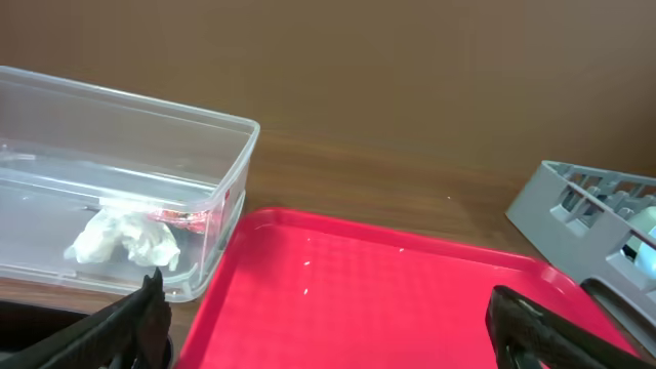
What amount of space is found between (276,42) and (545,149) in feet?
1.87

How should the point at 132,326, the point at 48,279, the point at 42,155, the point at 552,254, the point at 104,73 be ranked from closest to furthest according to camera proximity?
the point at 132,326 → the point at 48,279 → the point at 42,155 → the point at 552,254 → the point at 104,73

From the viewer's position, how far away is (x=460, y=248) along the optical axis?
41.3 cm

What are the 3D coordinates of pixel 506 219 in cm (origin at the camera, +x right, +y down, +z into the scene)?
(28.5, 5.5, 53.2)

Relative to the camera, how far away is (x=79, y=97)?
0.37m

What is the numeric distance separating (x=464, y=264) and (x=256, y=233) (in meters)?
0.25

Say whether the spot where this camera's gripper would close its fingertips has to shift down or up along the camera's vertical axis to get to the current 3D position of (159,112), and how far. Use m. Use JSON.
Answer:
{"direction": "up", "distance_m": 0.116}

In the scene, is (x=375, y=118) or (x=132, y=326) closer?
(x=132, y=326)

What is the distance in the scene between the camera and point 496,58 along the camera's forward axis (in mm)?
572

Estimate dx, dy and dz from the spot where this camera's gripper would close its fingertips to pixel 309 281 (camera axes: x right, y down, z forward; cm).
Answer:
(-1.9, 6.0, 23.1)

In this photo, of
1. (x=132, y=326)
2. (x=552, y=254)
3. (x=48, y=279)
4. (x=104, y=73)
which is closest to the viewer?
(x=132, y=326)

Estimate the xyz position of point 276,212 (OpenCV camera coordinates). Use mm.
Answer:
(-63, 32, 392)

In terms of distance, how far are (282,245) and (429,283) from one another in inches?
6.53

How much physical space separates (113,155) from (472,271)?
0.46 m

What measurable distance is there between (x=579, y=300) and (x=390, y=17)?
0.47 m

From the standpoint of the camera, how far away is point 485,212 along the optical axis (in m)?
0.54

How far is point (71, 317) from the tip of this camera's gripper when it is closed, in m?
0.20

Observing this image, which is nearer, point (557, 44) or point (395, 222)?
point (395, 222)

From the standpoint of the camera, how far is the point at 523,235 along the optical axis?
503 millimetres

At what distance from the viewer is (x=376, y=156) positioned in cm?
63.5

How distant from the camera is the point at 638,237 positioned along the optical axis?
36.5 centimetres

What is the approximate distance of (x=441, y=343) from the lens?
0.30 m

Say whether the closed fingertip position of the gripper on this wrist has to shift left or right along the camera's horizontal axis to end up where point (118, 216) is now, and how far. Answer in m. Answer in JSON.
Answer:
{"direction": "left", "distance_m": 0.154}

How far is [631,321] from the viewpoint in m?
0.36

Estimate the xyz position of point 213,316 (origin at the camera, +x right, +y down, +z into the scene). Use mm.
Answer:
(-93, 105, 265)

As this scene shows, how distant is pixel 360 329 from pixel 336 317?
23 mm

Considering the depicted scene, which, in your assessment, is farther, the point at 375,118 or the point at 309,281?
the point at 375,118
